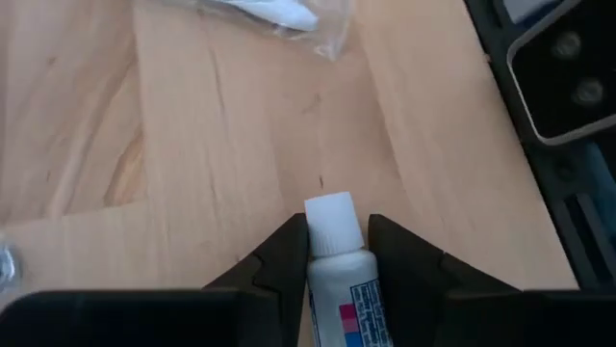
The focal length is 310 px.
- What gripper opening do I need for the cap?
- It's about 0.5 inches across.
- How far does the small white toothpaste tube lie from the point of view of this shot?
- Its depth is about 3.1 inches.
- For this image, determine the depth of the cap.
- About 3.4 inches from the camera.
